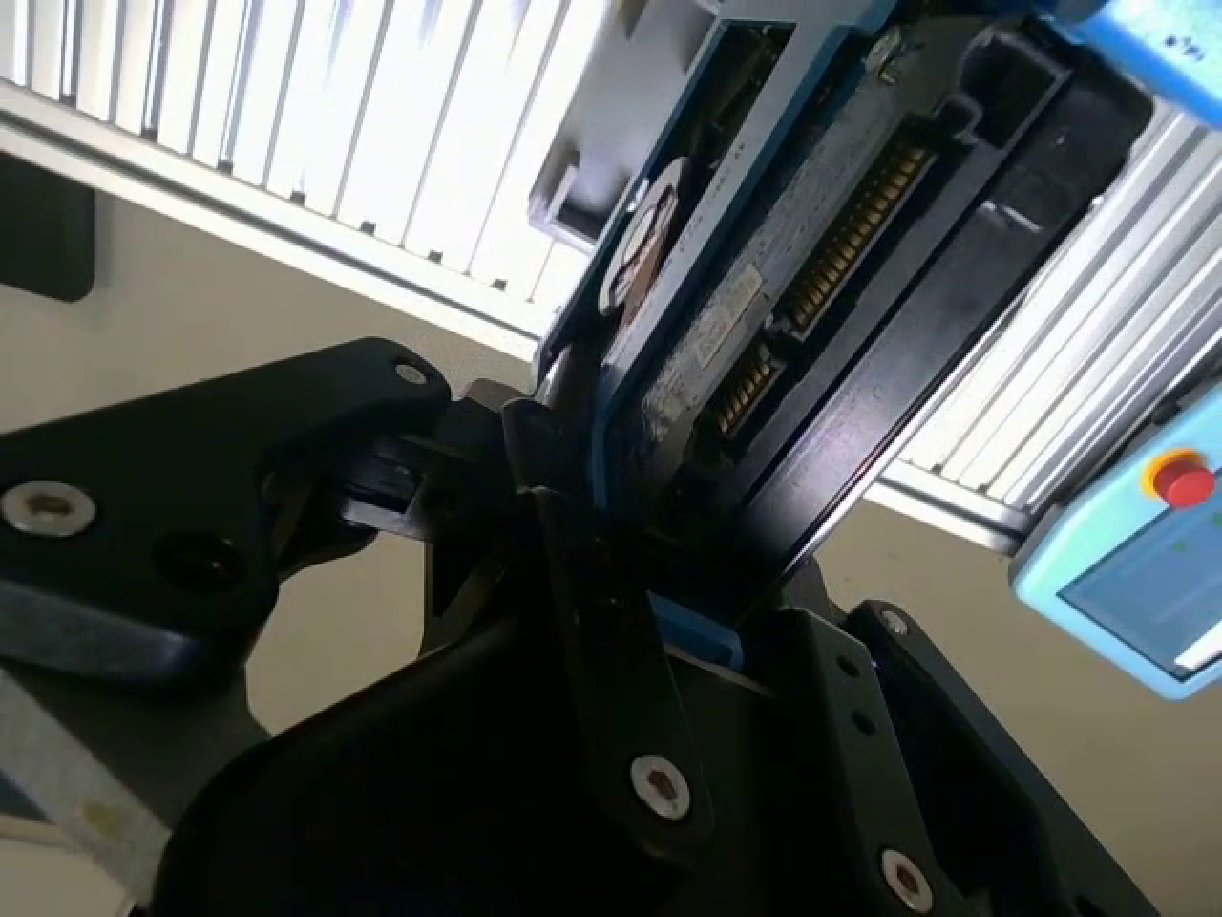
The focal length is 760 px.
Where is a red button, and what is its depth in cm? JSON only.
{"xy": [1180, 482], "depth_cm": 44.5}
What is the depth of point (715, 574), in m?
0.111
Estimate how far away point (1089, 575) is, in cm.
50.4
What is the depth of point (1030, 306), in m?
0.449
